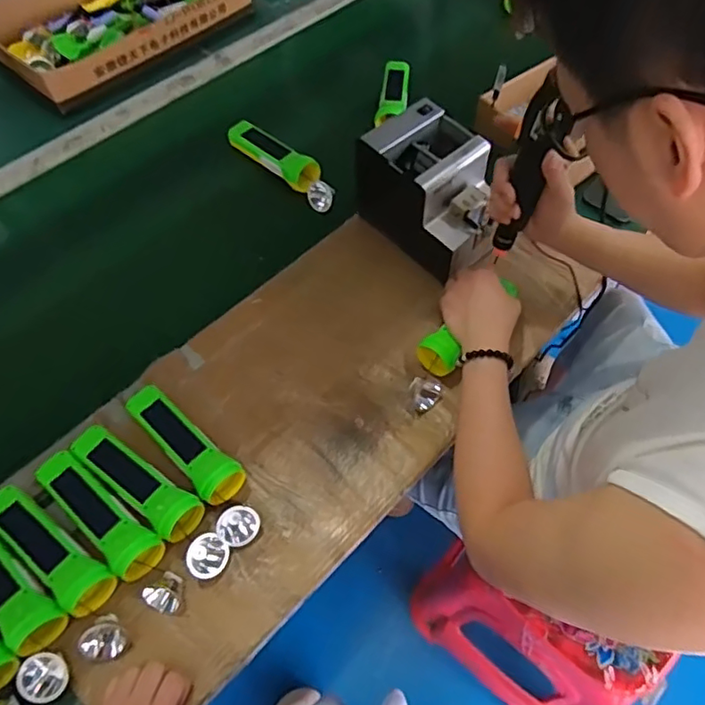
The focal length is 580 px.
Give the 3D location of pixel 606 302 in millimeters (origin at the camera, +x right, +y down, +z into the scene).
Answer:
(478, -93, 1056)

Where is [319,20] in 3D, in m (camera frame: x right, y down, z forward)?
(-0.058, -0.623, 1.126)

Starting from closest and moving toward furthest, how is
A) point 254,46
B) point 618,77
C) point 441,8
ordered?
1. point 618,77
2. point 254,46
3. point 441,8

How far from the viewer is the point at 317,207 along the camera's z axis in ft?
2.864

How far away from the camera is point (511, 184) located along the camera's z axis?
0.646 metres

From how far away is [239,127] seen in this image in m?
0.932

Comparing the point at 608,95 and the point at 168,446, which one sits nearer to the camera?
the point at 608,95

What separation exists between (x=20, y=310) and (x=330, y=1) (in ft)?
2.628

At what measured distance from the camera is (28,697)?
0.549m

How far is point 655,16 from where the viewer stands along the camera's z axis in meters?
0.266

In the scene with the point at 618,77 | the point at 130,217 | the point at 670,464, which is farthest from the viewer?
the point at 130,217

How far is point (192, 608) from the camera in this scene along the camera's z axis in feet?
1.995

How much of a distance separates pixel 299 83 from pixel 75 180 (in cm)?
47.8

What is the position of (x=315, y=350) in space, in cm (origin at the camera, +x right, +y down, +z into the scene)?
(-4.6, -0.1, 75.8)

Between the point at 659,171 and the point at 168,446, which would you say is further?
the point at 168,446

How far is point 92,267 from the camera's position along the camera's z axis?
0.821 m

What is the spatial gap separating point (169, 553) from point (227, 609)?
8.7cm

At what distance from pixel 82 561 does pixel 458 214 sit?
1.889ft

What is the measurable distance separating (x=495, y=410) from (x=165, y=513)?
361 millimetres

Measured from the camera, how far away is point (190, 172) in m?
0.900

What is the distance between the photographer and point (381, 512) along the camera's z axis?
65.6 cm

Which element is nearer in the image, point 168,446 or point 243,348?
point 168,446

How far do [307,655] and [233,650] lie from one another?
0.764 m
